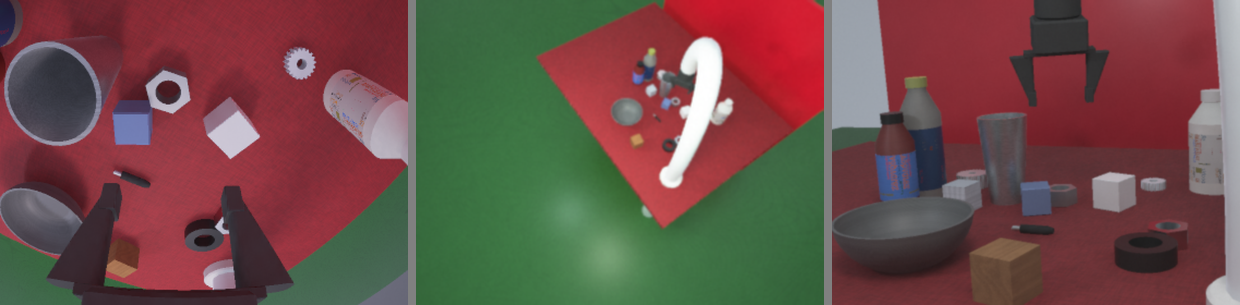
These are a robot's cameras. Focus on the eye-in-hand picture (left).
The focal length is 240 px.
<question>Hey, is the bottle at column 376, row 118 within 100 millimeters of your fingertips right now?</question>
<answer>no</answer>
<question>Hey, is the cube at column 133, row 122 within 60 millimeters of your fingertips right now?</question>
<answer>no</answer>
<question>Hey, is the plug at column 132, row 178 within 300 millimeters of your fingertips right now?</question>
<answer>yes</answer>
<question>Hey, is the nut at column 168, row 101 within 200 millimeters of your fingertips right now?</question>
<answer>yes</answer>
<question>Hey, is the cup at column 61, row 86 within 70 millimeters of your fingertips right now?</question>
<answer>no</answer>
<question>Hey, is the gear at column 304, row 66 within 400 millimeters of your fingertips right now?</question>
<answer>yes</answer>
